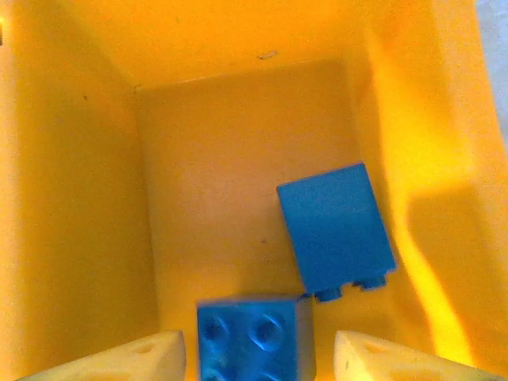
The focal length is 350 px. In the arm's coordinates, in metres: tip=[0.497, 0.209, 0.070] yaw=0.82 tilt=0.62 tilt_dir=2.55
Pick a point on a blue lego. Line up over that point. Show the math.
Blue lego: pixel (253, 354)
Going straight down, the gripper lands at: (263, 341)
Error right in the image: about -0.003 m
Error up in the image: about -0.004 m
Image right, in the arm's axes = (cos(yaw), sin(yaw)) = (cos(0.82), sin(0.82)) = (0.682, 0.731)
Image up, in the arm's axes = (-sin(yaw), cos(yaw)) = (-0.731, 0.682)
Move = error right * image right + error up * image up = -0.003 * (0.682, 0.731) + (-0.004) * (-0.731, 0.682) = (0.001, -0.005) m
Goal = tip + move = (0.497, 0.209) + (0.001, -0.005) = (0.498, 0.204) m
Distance to move = sqrt(0.001^2 + (-0.005)^2) = 0.005 m
Lined up before moving (within 0.02 m)? 0.005 < 0.02, so yes
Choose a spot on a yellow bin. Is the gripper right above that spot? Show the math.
Yellow bin: pixel (64, 195)
Going straight down, the gripper lands at: (263, 341)
Error right in the image: about -0.053 m
Error up in the image: about 0.041 m
Image right, in the arm's axes = (cos(yaw), sin(yaw)) = (cos(0.82), sin(0.82)) = (0.682, 0.731)
Image up, in the arm's axes = (-sin(yaw), cos(yaw)) = (-0.731, 0.682)
Move = error right * image right + error up * image up = -0.053 * (0.682, 0.731) + 0.041 * (-0.731, 0.682) = (-0.066, -0.011) m
Goal = tip + move = (0.497, 0.209) + (-0.066, -0.011) = (0.431, 0.198) m
Distance to move = sqrt((-0.066)^2 + (-0.011)^2) = 0.067 m
Lined up (within 0.02 m)? 0.067 >= 0.02, so no
